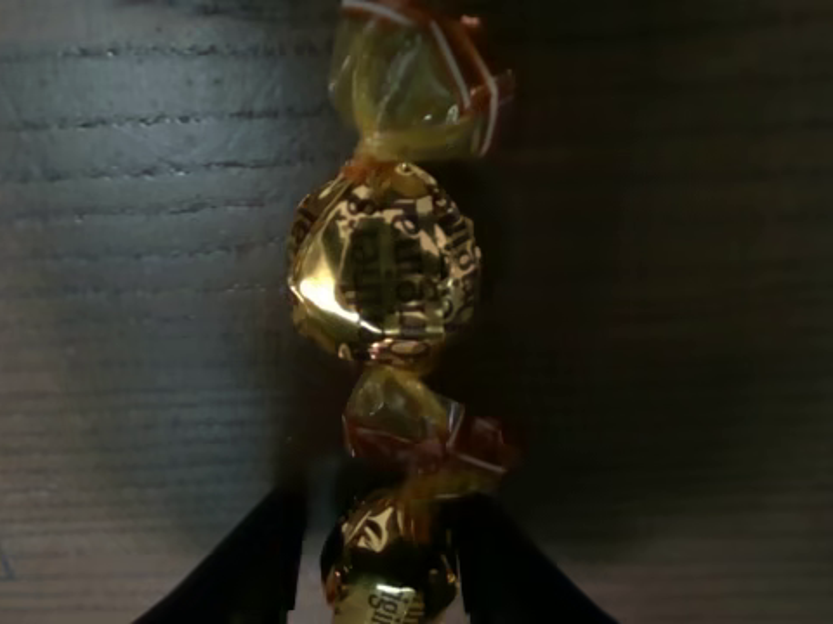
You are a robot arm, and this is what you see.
(1) Tell me how wide the resting gold-foil candy seen at (384, 250) is. Round it.
Solution: Approximately 2 centimeters
(2) Give the depth of the resting gold-foil candy seen at (384, 250) relative to the camera. Round it.
Solution: Approximately 6 centimeters
